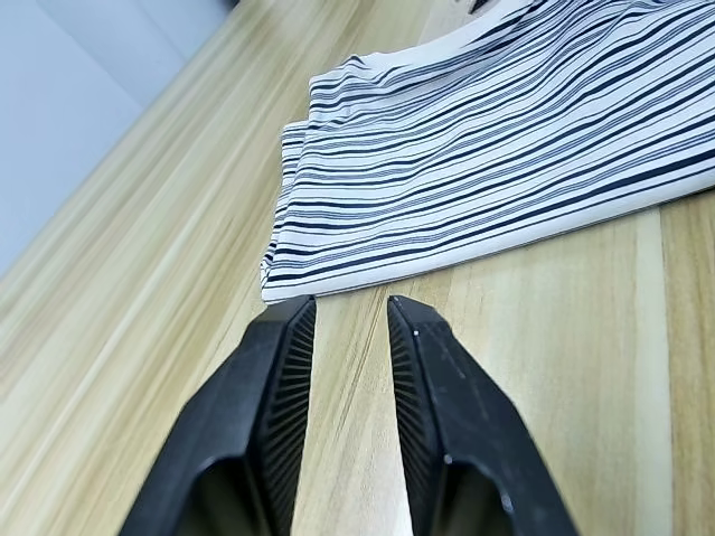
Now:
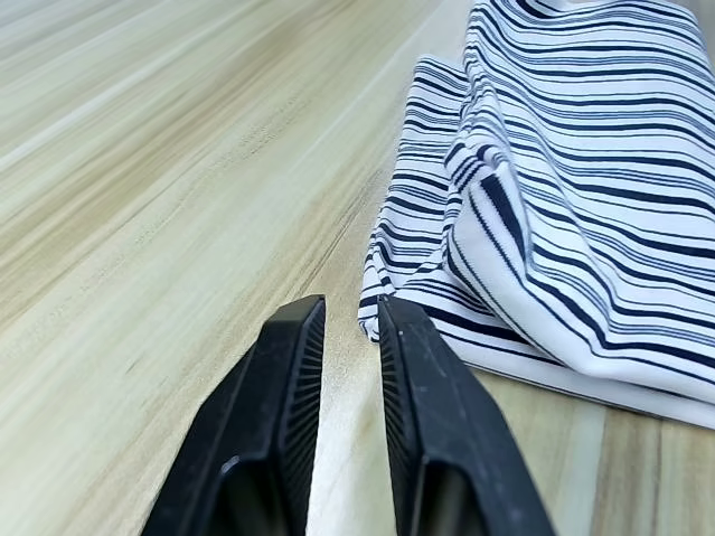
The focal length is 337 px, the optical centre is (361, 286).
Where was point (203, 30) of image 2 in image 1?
[230, 162]
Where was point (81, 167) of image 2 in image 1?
[173, 321]
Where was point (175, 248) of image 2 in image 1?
hidden
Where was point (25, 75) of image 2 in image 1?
[117, 250]
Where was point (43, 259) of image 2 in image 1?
[164, 411]
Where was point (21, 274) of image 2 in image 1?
[153, 429]
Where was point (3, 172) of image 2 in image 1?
[123, 342]
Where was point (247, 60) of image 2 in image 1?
[268, 178]
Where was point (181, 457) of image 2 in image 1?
on the gripper
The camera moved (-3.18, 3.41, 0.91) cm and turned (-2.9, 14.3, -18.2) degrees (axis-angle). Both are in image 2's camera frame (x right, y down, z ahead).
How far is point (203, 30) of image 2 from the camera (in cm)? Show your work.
Match in image 1: (230, 162)
Lens distortion: small
With the camera's turn undone = (230, 162) rotated by (2.9, -14.3, 18.2) degrees = (176, 70)
Disparity in y = 70 - 30 = 40 px
Pixels from centre = 70 - 286 = -216 px
Depth = (focal length * move down - pixels from centre * move ahead) / disparity = (337 * 3.41 - (-216) * 0.91) / 40 = (1149.17 - (-196.56)) / 40 = 1345.73 / 40 = 33.6 cm
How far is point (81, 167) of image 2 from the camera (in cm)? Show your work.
Match in image 1: (173, 321)
Lens distortion: small
With the camera's turn undone = (173, 321) rotated by (2.9, -14.3, 18.2) degrees = (44, 222)
Disparity in y = 222 - 167 = 55 px
Pixels from centre = 222 - 286 = -64 px
Depth = (focal length * move down - pixels from centre * move ahead) / disparity = (337 * 3.41 - (-64) * 0.91) / 55 = (1149.17 - (-58.24)) / 55 = 1207.41 / 55 = 22.0 cm
